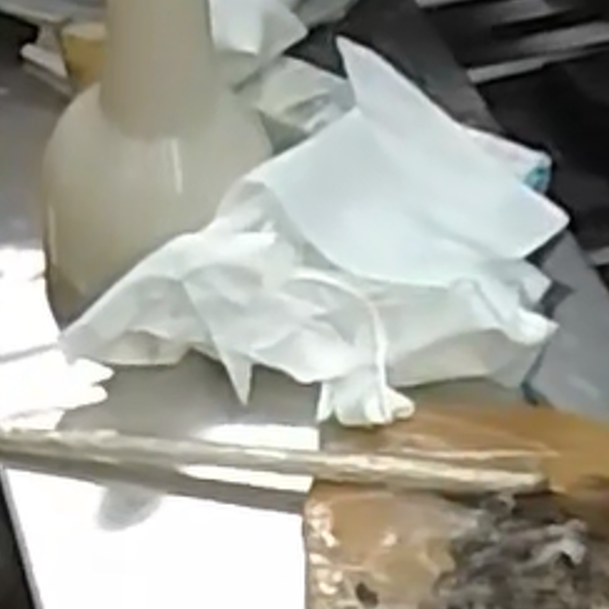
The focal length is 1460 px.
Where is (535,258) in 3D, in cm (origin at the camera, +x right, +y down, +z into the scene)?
(8.7, -1.7, 56.6)

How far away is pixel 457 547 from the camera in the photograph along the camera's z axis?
0.475 meters

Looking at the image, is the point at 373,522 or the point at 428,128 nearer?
the point at 373,522

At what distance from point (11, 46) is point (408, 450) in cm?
27.6

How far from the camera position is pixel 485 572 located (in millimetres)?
466

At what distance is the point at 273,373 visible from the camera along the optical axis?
52.7cm

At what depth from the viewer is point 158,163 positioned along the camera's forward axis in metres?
0.532

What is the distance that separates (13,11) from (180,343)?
0.202 m

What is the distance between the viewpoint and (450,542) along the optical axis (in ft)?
1.562

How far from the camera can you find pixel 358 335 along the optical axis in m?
0.529

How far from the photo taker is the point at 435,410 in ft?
1.699

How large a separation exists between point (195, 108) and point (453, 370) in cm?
14.8

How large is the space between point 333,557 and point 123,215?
165 mm

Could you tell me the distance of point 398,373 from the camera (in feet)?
1.713

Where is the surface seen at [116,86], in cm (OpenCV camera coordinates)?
(-7.4, -8.6, 58.1)

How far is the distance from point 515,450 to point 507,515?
0.094ft

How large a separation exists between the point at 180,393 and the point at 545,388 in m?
0.135

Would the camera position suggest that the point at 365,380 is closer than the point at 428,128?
Yes

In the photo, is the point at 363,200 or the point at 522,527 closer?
the point at 522,527

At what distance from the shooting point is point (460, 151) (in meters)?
0.588

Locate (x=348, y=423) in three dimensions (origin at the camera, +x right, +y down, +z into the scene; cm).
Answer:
(1.5, 4.1, 50.8)
